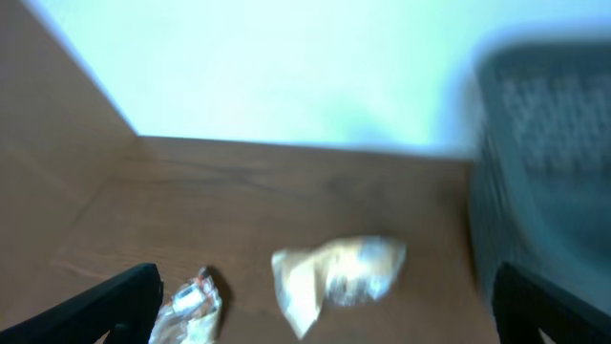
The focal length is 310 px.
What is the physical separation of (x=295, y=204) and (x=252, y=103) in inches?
8.70

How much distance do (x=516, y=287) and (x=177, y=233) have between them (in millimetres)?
602

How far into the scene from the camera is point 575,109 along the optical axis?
0.397m

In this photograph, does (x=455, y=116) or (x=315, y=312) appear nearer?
(x=315, y=312)

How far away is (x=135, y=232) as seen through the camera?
0.608 meters

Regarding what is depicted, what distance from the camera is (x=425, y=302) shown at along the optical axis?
17.92 inches

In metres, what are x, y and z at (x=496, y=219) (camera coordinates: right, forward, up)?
(0.203, 0.330, -0.051)

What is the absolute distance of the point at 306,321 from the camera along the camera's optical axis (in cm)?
41.5

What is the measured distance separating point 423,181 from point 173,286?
1.598 ft

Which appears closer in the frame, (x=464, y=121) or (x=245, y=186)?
(x=464, y=121)

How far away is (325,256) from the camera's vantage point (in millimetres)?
461

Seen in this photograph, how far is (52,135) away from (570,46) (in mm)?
831

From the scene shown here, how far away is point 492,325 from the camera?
1.393 ft

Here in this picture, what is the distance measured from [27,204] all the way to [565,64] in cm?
85.8

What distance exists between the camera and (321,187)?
0.611 m

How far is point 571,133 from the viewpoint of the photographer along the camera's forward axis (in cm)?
42.4

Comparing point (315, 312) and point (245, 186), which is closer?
point (315, 312)

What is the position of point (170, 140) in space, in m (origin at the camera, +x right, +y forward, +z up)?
(-0.341, 0.766, 0.077)

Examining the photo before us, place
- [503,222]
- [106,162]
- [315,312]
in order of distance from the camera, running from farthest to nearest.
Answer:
[106,162], [315,312], [503,222]

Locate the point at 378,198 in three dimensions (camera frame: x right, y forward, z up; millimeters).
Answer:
(132, 579, -49)

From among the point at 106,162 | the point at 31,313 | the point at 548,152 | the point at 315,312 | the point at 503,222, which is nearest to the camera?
the point at 503,222

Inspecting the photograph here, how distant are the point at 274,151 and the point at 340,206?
0.208 m

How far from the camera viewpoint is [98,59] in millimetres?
630
